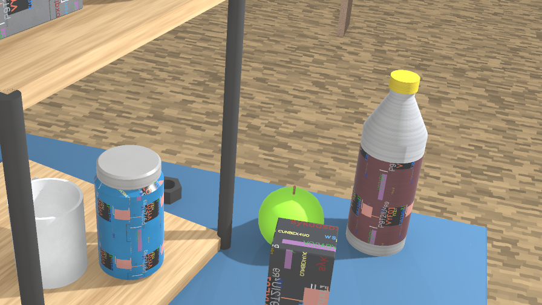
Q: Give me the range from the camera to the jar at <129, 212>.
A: 68.7cm.
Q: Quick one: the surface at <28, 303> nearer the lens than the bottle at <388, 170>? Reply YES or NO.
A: YES.
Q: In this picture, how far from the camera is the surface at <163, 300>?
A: 72.2cm.
